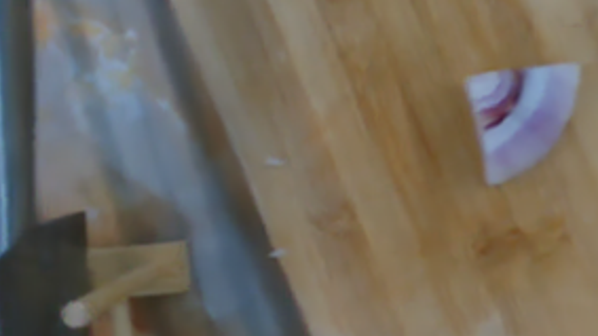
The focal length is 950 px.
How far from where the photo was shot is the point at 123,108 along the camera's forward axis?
43.6 centimetres

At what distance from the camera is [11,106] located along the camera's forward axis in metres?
0.342

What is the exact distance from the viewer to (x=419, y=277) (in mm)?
404

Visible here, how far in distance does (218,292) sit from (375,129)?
4.05 inches

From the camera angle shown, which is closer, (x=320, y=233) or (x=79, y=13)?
(x=320, y=233)

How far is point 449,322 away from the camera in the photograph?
1.321ft

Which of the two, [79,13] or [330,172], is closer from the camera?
[330,172]

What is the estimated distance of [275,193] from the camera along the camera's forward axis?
0.411 metres

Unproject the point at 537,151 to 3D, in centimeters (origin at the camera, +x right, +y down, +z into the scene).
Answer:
(9.7, -0.7, 37.9)

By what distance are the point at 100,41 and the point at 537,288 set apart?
0.723 feet

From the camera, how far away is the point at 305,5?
40.7cm

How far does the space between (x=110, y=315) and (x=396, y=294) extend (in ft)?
0.415

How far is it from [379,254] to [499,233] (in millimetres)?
52

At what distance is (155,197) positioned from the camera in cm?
43.6

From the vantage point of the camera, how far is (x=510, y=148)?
37.1 cm

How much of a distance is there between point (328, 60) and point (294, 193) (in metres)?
0.059

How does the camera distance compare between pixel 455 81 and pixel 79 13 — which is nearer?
pixel 455 81

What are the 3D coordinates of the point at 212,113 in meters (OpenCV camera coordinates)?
(-0.038, -0.024, 0.431)

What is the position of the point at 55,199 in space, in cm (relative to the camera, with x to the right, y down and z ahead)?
(-10.7, 1.4, 44.2)

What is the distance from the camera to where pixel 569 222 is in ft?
1.293

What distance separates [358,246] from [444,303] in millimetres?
44
